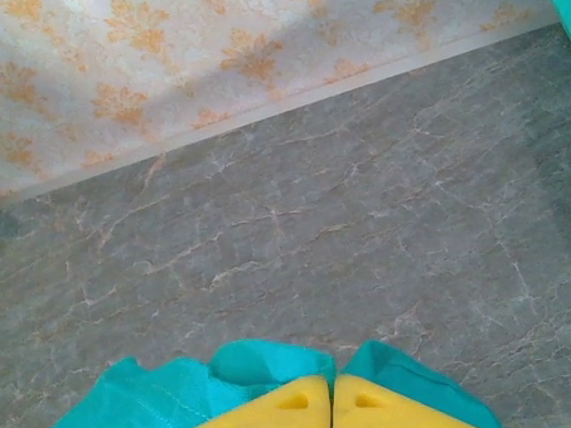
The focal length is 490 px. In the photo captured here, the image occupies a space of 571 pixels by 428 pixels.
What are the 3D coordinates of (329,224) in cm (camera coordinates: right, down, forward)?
(3.1, 0.7, 34.0)

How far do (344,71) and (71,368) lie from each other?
12.93 inches

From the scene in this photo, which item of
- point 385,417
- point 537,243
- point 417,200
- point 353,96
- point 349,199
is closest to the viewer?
point 385,417

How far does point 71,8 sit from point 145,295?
0.237 metres

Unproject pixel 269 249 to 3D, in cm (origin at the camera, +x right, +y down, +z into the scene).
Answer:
(-1.1, 2.6, 35.3)

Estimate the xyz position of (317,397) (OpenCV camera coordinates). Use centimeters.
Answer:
(0.5, 3.0, 8.0)

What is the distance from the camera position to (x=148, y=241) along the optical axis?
41.6cm

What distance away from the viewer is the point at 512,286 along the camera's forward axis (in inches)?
10.19

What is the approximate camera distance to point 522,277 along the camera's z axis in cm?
25.9

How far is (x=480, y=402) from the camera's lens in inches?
8.75

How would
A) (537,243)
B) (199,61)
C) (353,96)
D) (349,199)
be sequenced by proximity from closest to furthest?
(537,243)
(349,199)
(353,96)
(199,61)

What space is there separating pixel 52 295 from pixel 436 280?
1.057ft

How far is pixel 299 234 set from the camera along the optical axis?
347mm

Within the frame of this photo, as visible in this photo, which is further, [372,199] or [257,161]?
[257,161]

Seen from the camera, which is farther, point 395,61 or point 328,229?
point 395,61

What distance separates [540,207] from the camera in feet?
0.906

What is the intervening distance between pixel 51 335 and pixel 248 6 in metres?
0.305

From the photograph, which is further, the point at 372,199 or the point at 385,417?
the point at 372,199

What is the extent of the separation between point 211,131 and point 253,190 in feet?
0.368

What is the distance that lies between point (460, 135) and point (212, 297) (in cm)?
20.7

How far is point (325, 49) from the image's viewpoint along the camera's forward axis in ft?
1.400

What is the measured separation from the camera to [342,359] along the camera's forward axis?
282 millimetres

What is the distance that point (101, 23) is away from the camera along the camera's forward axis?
418mm
